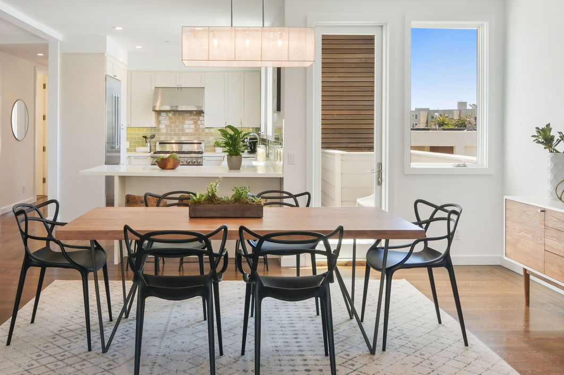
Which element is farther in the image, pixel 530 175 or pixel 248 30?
pixel 530 175

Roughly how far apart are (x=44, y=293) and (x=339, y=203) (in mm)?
2879

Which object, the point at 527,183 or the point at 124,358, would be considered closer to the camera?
the point at 124,358

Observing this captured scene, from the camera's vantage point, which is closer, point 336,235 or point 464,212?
point 336,235

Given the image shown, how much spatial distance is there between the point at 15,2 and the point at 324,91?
11.3ft

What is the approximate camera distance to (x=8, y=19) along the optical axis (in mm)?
5597

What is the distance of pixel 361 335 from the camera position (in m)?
3.58

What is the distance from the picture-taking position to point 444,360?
3235 millimetres

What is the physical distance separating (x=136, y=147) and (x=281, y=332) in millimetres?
6767

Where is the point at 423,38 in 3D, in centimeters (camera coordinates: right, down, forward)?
(140, -150, 530)

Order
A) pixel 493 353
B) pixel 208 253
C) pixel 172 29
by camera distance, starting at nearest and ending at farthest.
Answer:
pixel 208 253 → pixel 493 353 → pixel 172 29

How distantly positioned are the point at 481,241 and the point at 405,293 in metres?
1.43

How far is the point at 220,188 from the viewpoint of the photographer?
5533 millimetres

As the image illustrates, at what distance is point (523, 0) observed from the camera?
491 centimetres

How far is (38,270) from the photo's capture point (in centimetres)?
483

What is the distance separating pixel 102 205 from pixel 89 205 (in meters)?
0.19

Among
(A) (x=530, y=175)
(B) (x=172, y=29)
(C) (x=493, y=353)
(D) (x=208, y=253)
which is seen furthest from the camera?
(B) (x=172, y=29)

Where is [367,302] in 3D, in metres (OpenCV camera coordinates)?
(0.63, 0.86, 4.23)

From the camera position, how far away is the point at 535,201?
4.20m

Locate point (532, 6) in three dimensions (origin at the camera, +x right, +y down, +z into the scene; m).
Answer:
(2.21, -1.62, 4.79)

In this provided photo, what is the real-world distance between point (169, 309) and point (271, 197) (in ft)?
3.82

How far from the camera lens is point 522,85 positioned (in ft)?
16.5

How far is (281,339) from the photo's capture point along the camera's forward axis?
11.3 feet
